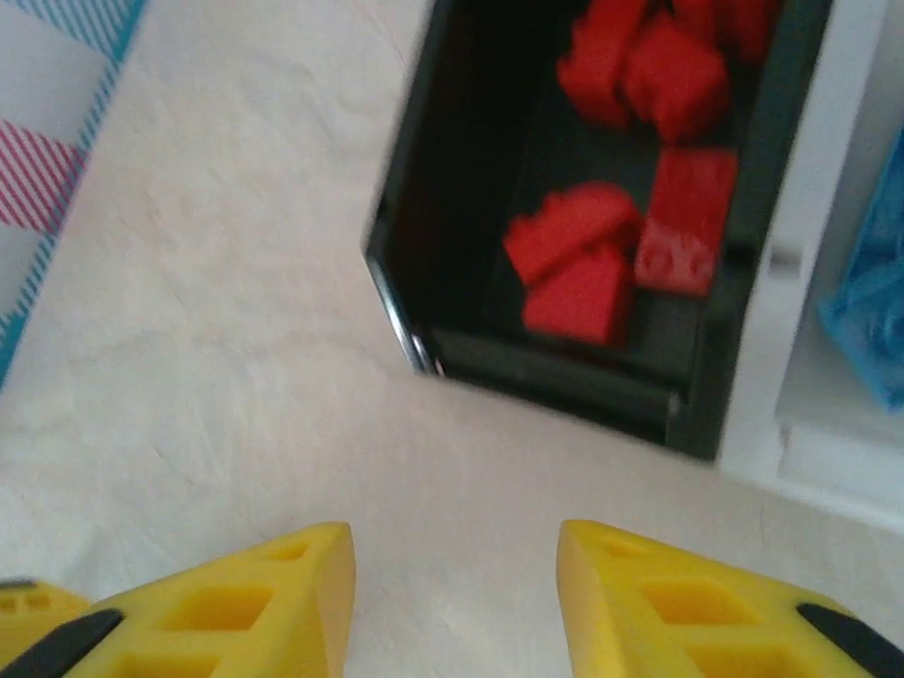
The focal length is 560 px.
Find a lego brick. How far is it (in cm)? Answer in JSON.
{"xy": [675, 74], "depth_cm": 18.8}
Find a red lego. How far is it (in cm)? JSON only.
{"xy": [680, 247], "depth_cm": 19.2}
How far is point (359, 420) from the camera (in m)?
0.285
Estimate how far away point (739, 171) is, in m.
0.134
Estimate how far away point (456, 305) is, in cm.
23.4
